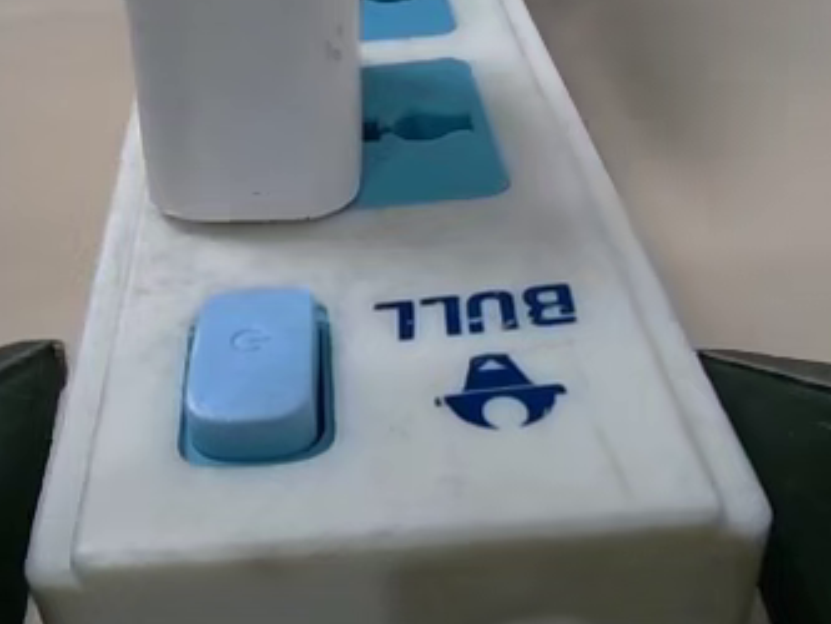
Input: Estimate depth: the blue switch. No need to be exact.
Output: 79mm
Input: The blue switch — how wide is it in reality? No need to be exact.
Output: 11mm
